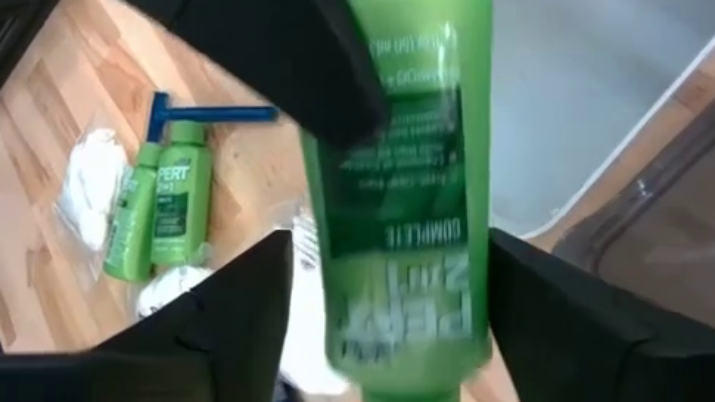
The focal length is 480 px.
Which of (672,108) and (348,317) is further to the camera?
(672,108)

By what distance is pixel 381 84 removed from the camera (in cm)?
7.4

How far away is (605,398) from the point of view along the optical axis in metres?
0.070

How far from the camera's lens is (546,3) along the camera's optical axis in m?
0.244

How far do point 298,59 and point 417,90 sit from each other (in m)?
0.019

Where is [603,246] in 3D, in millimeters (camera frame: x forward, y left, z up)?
(222, -112, -21)

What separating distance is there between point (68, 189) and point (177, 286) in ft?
0.490

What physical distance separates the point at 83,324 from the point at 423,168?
39.2cm

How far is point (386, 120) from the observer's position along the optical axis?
0.247ft

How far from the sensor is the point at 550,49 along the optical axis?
24.1 cm

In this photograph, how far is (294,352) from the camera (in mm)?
258

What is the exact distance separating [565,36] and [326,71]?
0.687 feet

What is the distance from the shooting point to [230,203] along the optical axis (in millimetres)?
327

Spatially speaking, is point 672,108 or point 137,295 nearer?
point 672,108

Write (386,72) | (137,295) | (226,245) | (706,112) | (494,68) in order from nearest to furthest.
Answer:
1. (386,72)
2. (706,112)
3. (494,68)
4. (226,245)
5. (137,295)

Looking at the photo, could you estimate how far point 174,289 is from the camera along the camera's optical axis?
311mm

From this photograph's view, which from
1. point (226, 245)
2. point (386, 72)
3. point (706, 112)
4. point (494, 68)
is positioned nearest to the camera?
point (386, 72)

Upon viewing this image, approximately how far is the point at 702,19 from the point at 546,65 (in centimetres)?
6.7

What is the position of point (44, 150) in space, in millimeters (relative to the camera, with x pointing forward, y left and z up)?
(438, 291, 47)

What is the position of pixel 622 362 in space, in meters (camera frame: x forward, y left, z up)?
(0.066, -0.036, -0.022)

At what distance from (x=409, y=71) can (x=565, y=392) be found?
58 mm

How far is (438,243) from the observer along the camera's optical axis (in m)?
0.084

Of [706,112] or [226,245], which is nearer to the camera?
[706,112]
